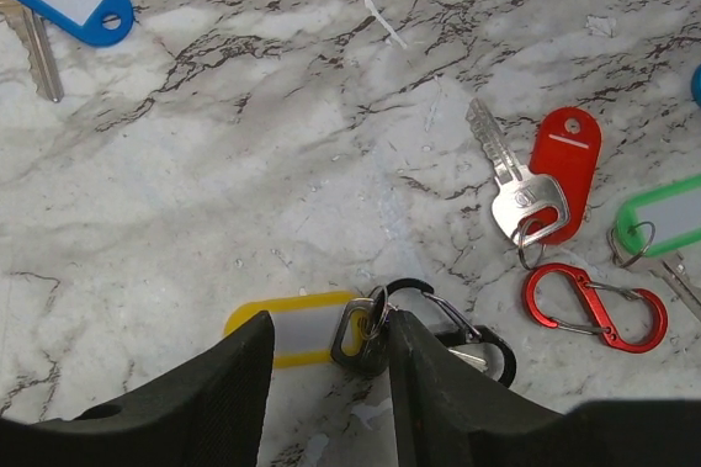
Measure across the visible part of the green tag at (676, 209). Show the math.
Real size ≈ 2.2 cm
Opposite edges: (668, 184), (688, 244)
Size in the image = √((688 − 668)² + (244 − 184)²) = 63 px
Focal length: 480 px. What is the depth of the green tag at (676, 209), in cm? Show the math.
Distance = focal length × real size ÷ size in the image = 480 × 2.2 ÷ 63 = 16.8 cm
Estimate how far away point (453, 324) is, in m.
0.162
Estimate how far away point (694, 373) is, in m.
0.168
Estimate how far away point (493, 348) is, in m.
0.163
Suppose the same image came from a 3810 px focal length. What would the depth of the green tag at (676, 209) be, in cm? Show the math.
Distance = focal length × real size ÷ size in the image = 3810 × 2.2 ÷ 63 = 133.0 cm
